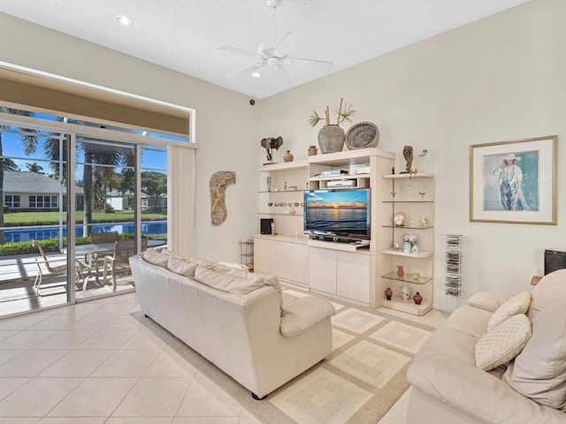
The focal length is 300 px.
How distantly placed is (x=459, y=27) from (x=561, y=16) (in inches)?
36.5

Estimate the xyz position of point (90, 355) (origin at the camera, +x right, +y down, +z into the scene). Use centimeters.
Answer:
(-174, 130, 270)

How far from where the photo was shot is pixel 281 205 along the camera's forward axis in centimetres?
569

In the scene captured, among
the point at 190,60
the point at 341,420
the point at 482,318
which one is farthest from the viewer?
the point at 190,60

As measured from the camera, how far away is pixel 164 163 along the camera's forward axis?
16.0 ft

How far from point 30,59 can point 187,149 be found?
2126 mm

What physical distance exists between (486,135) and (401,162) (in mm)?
994

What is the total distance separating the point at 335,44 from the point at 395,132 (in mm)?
1435

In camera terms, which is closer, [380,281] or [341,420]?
[341,420]

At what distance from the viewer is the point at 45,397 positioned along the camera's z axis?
6.98 feet

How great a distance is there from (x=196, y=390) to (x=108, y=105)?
156 inches

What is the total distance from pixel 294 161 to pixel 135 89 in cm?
269

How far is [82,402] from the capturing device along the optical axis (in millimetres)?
2072

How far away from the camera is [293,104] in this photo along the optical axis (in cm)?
545

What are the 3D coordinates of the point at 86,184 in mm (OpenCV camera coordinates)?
(-2746, -389, 4156)

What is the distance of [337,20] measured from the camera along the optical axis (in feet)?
11.4

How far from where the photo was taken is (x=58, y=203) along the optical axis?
392 cm

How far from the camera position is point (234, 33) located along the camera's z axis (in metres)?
3.71

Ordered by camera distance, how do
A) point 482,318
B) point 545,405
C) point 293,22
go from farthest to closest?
point 293,22 > point 482,318 > point 545,405

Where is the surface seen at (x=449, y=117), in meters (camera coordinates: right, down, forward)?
(2.04, -1.17, 3.65)

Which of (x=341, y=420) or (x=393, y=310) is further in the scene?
(x=393, y=310)

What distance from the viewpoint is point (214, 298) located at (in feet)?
7.02

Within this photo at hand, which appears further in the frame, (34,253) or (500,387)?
(34,253)
